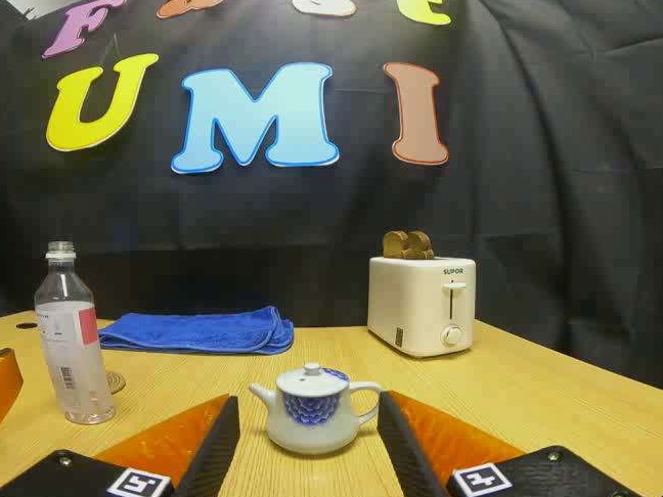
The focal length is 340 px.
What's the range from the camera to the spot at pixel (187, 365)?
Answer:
42.5cm
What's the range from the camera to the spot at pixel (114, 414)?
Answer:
24.4cm
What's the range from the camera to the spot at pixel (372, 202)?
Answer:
69.8cm
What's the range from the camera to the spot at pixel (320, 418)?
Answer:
22.3cm
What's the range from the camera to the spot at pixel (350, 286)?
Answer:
69.1cm
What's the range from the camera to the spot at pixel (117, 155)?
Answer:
60.2cm
